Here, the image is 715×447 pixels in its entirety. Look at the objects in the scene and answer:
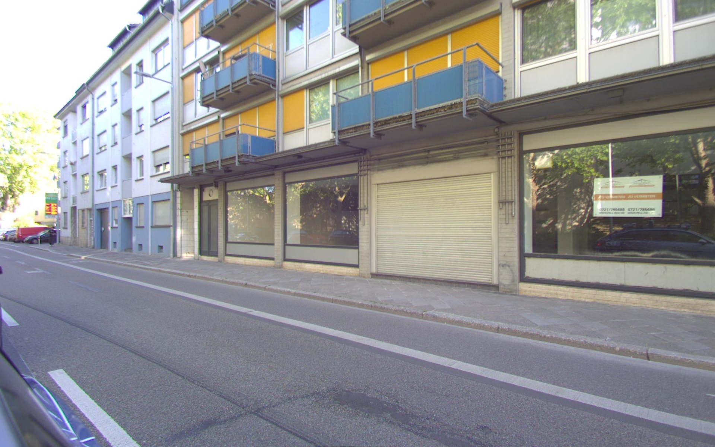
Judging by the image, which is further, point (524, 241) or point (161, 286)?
point (161, 286)

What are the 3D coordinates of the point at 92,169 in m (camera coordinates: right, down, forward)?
(-20.50, -4.03, 29.33)

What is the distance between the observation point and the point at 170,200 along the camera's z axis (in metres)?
19.3

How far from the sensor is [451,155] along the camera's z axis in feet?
28.7

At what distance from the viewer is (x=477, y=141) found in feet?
27.3

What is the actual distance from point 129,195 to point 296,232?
15.9 meters

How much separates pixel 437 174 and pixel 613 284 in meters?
4.18

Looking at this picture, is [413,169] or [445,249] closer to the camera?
[445,249]

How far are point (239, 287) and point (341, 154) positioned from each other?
4.78 m

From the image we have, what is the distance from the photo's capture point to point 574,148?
743cm

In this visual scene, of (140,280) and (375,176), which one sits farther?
(140,280)

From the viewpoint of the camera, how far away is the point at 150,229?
21.0m

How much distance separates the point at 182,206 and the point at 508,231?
1587cm

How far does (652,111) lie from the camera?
640 cm

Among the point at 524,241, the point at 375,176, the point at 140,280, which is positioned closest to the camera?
the point at 524,241

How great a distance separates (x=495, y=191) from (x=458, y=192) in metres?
0.87

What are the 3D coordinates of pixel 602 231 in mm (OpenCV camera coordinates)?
(12018, 436, 17822)

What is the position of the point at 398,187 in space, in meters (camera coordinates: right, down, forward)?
(1.25, -0.90, 9.91)

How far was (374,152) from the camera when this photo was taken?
10326 millimetres

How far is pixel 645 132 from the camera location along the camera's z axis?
255 inches

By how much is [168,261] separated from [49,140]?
3385 inches

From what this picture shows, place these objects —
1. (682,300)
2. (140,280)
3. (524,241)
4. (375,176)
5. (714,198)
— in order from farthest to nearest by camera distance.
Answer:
1. (714,198)
2. (140,280)
3. (375,176)
4. (524,241)
5. (682,300)

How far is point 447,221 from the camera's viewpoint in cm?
899
